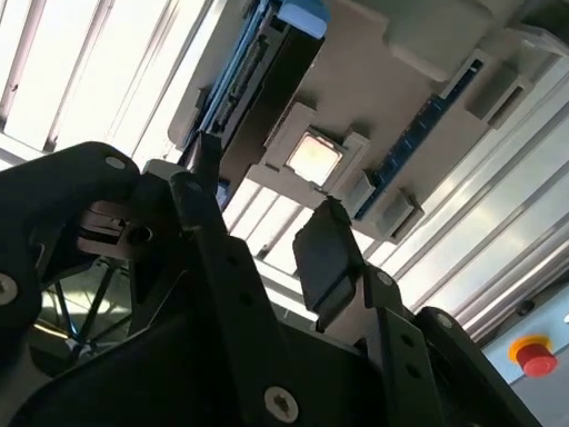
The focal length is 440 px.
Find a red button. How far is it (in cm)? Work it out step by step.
Location: (536, 361)
Edges: (524, 372), (547, 349)
Span in pixels = sqrt((547 - 524)^2 + (372 - 349)^2) = 33 px
True span ≈ 2.8 cm
Distance = focal length * true span / span in pixels = 440 * 2.8 / 33 = 37.3 cm
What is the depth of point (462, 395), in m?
0.10
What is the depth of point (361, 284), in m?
0.12
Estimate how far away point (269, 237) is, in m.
0.39
